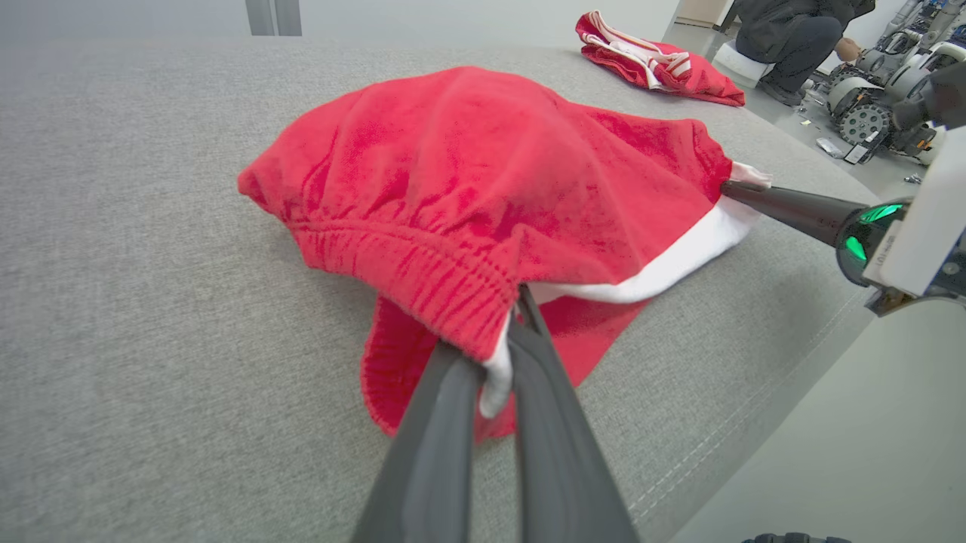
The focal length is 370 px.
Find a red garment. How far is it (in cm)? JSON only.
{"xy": [659, 66], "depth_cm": 39.9}
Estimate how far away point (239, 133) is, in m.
0.206
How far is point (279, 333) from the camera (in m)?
0.139
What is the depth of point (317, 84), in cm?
26.2
